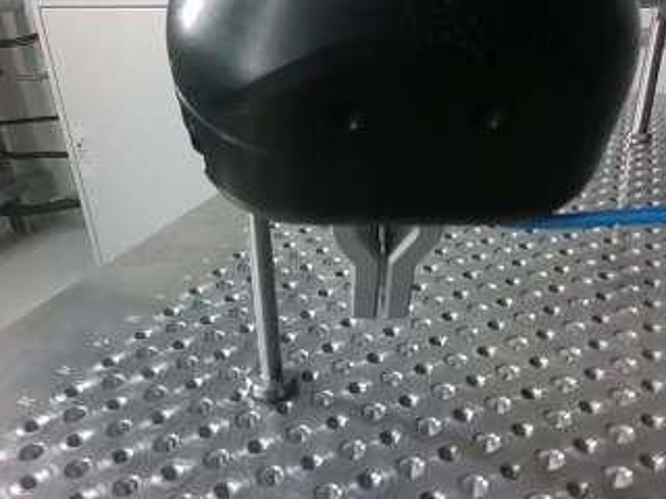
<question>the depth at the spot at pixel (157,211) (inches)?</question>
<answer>63.9 in.</answer>
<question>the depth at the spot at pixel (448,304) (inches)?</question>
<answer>11.4 in.</answer>
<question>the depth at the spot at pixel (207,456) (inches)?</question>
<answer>8.3 in.</answer>
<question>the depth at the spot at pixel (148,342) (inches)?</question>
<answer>10.7 in.</answer>
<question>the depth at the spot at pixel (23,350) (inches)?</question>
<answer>10.6 in.</answer>
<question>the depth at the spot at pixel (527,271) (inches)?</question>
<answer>12.4 in.</answer>
